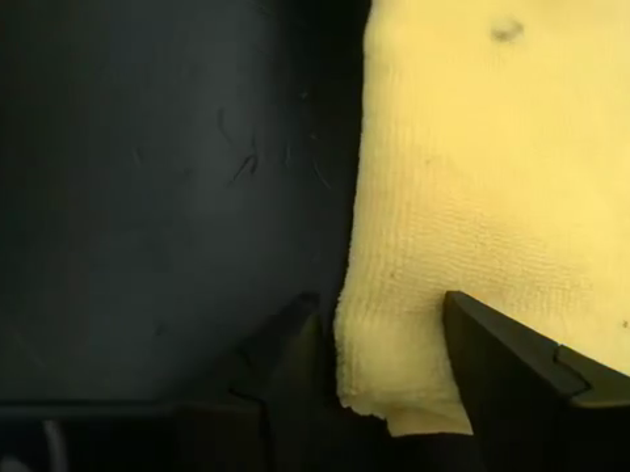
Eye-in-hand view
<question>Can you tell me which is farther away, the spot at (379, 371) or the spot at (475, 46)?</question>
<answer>the spot at (475, 46)</answer>
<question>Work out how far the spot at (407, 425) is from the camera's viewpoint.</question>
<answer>99 millimetres</answer>
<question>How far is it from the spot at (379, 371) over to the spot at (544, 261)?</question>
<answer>53 millimetres</answer>
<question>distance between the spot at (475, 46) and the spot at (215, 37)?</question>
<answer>72 millimetres</answer>
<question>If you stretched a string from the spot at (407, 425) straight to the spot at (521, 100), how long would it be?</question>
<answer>96 millimetres</answer>
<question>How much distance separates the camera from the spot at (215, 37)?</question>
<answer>106 millimetres</answer>
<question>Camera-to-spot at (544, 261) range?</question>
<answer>108 millimetres</answer>
